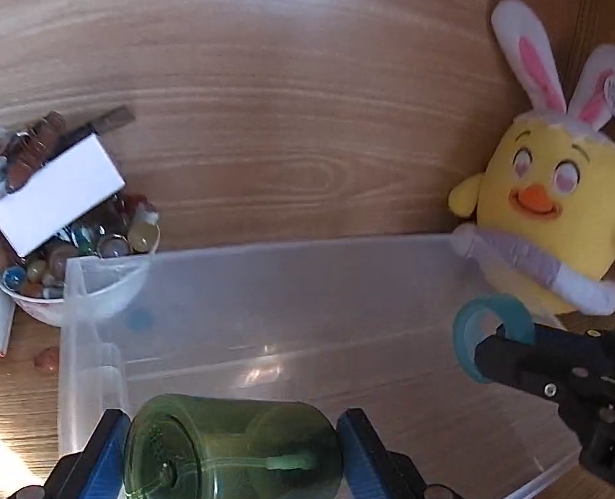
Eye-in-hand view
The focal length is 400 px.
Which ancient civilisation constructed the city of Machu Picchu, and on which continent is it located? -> Machu Picchu was constructed by the Inca civilisation in South America.
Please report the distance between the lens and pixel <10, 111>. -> Approximately 19.9 cm
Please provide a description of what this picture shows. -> A gripper holds a translucent green cylindrical object over a clear plastic container, with a bowl of small assorted items on the left, a yellow plush toy with rabbit ears on the right, and another dark gripper-like tool near a teal ring.
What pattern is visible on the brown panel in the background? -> A wood-grain pattern
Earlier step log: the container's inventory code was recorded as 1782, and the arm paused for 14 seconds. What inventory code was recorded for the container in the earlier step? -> 1782
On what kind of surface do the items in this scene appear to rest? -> The items appear to rest on a wooden or wood-grained surface.
